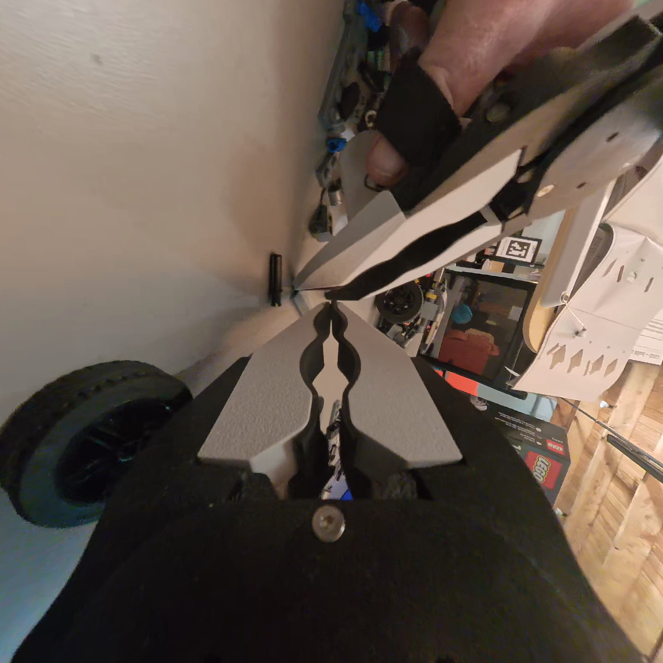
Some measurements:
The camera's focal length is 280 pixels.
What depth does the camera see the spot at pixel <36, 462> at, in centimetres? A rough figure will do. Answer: 6cm
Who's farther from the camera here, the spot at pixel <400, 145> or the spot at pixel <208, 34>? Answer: The spot at pixel <400, 145>
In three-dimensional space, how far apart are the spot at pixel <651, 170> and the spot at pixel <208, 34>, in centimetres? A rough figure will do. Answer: 47cm
